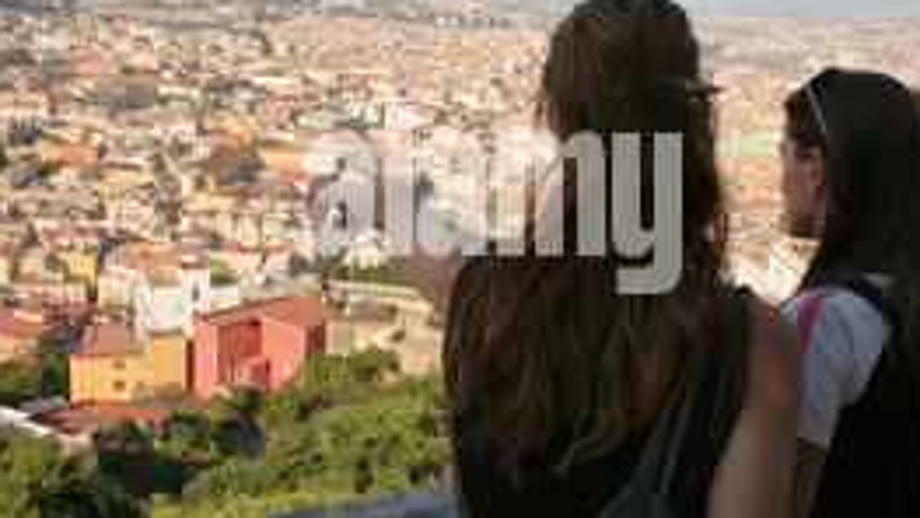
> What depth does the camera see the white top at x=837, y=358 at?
About 1.52 m
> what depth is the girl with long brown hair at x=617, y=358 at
About 1.36 m
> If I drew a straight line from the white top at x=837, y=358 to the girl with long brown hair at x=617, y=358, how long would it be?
About 0.31 m
